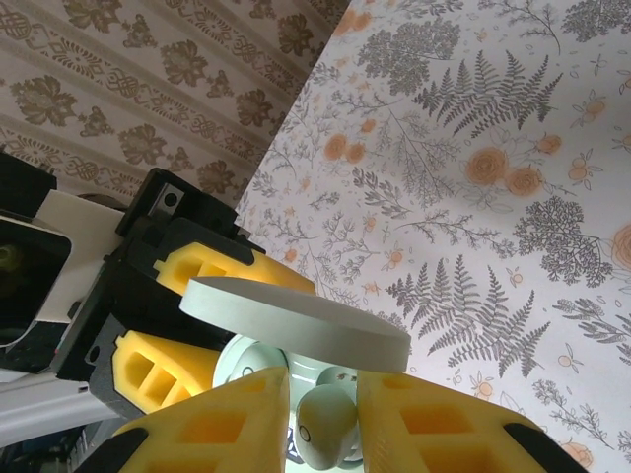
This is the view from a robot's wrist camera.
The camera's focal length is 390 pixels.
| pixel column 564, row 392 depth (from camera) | 29 centimetres. |
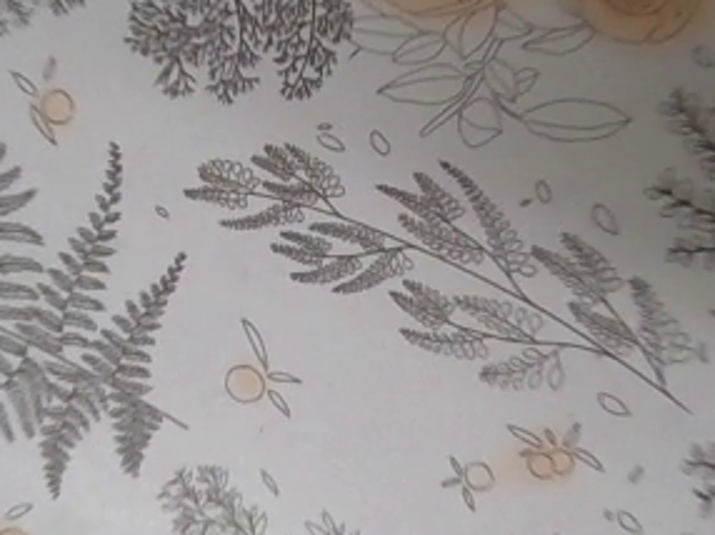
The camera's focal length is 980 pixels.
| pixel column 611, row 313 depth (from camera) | 20 centimetres. |
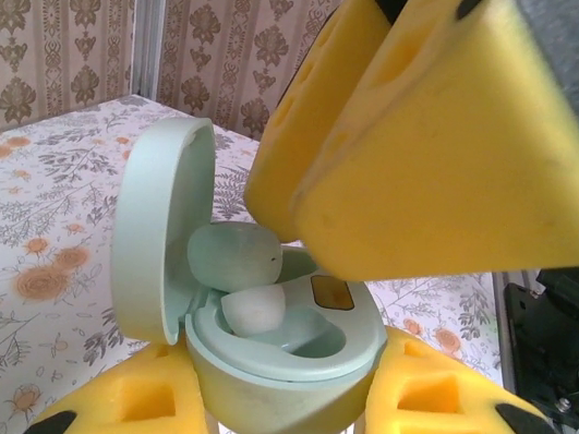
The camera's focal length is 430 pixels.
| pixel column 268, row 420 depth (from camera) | 7 centimetres. |
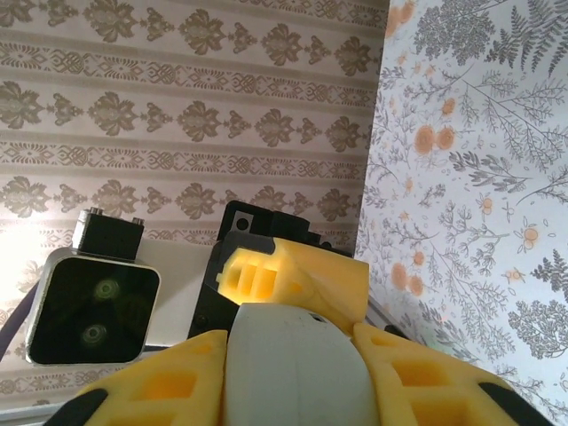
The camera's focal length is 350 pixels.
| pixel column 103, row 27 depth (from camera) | 52 centimetres. |
